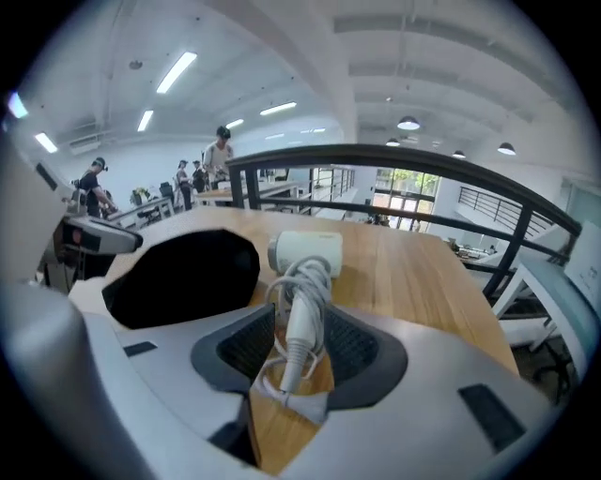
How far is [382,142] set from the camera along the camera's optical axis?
15.413ft

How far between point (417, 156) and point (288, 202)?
55.6 centimetres

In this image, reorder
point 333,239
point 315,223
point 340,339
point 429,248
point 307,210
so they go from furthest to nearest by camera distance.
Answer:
point 307,210 → point 315,223 → point 429,248 → point 333,239 → point 340,339

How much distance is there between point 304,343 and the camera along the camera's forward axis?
4.26 inches

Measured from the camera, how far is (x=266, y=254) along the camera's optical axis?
0.304 m

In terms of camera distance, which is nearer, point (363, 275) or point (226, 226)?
point (363, 275)

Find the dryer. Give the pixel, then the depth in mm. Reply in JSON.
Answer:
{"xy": [307, 250], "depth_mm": 208}

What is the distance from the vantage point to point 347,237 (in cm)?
36.9

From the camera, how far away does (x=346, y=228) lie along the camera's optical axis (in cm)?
42.5

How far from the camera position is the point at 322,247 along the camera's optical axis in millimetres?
203

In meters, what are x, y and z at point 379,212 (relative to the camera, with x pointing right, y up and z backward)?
(0.314, 0.093, -0.510)

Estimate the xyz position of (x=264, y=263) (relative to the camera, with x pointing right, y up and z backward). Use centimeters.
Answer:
(-7.0, -5.6, -27.5)

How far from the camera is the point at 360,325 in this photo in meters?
0.067

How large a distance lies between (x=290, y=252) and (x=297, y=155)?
0.480 metres

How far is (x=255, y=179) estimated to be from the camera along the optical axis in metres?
0.719

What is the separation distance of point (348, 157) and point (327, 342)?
21.35 inches

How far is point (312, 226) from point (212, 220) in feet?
1.322

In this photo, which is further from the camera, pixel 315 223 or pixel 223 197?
pixel 223 197
